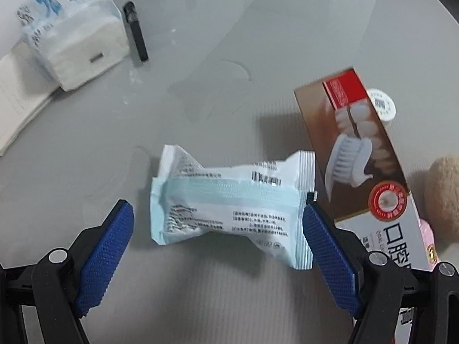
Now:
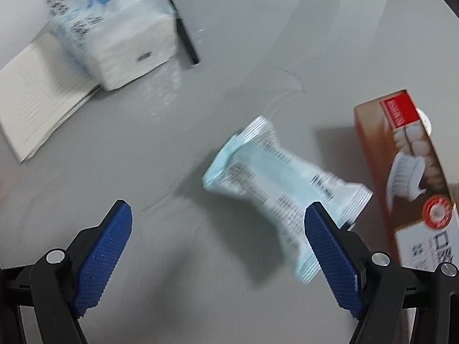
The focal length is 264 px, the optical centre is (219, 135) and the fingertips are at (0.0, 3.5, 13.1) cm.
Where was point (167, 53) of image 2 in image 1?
[119, 53]
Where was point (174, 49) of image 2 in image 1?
[128, 49]
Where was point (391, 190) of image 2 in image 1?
[331, 176]
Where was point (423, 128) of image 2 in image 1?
[372, 108]
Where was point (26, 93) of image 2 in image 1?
[1, 98]
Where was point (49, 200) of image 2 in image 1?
[15, 193]
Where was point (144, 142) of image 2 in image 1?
[96, 137]
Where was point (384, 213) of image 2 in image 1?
[324, 202]
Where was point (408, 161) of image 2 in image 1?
[352, 143]
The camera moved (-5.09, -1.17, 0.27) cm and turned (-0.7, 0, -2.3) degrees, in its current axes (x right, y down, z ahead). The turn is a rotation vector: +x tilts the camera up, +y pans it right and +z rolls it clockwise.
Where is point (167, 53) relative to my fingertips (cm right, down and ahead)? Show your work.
Match in image 1: (119, 53)
Lens distortion: too large to triangulate
Estimated depth ≈ 26.2 cm
Right of the camera ≈ -5.4 cm
Down from the camera ≈ -8.5 cm
Offset = (right, down, depth) - fingertips = (-5.4, -8.5, 26.2) - (0.0, 3.5, 13.1) = (-5.4, -12.0, 13.1) cm
Would closing now pinch that exact spot? no
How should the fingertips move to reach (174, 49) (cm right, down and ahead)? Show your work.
Match in image 1: (128, 49)
Lens distortion: too large to triangulate
Estimated depth ≈ 26.7 cm
Right of the camera ≈ -4.7 cm
Down from the camera ≈ -9.1 cm
Offset = (right, down, depth) - fingertips = (-4.7, -9.1, 26.7) - (0.0, 3.5, 13.1) = (-4.7, -12.6, 13.6) cm
Would closing now pinch that exact spot? no
